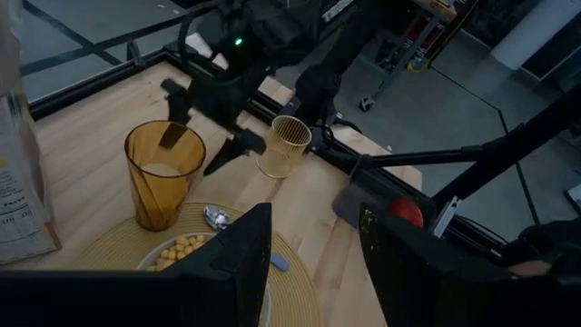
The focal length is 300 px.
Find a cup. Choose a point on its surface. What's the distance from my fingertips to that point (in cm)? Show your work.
Where the fingertips would meet: pixel (319, 217), depth ≈ 11.0 cm
Cup: pixel (289, 132), depth ≈ 59.6 cm
Ahead = object depth - fingertip depth = 59.6 - 11.0 = 48.6 cm
Right of the fingertips ≈ -1.7 cm
Down from the fingertips ≈ -8.8 cm
Total distance = sqrt(ahead^2 + right^2 + down^2) = sqrt(48.6^2 + (-1.7)^2 + (-8.8)^2) = 49.4 cm
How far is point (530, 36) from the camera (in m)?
4.56
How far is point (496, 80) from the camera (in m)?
4.80
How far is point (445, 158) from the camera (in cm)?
59.0
